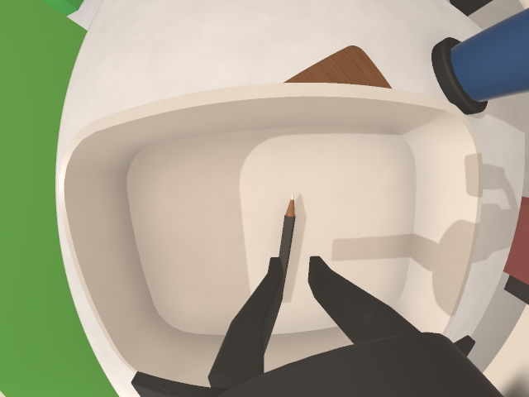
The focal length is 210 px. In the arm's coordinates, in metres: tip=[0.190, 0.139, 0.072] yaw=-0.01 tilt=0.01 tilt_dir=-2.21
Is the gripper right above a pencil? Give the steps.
Pencil: pixel (287, 236)
Where the gripper would land: (289, 252)
Offset right in the image: about -0.003 m
Offset up in the image: about 0.014 m
Image right, in the arm's axes = (cos(yaw), sin(yaw)) = (cos(-0.01), sin(-0.01)) = (1.000, -0.010)
Image up, in the arm's axes = (-sin(yaw), cos(yaw)) = (0.010, 1.000)
Move = offset right * image right + offset up * image up = -0.003 * (1.000, -0.010) + 0.014 * (0.010, 1.000) = (-0.003, 0.014) m
Goal = tip + move = (0.190, 0.139) + (-0.003, 0.014) = (0.187, 0.153) m
Length of the move = sqrt((-0.003)^2 + 0.014^2) = 0.014 m
Lined up (within 0.02 m)? 0.014 < 0.02, so yes
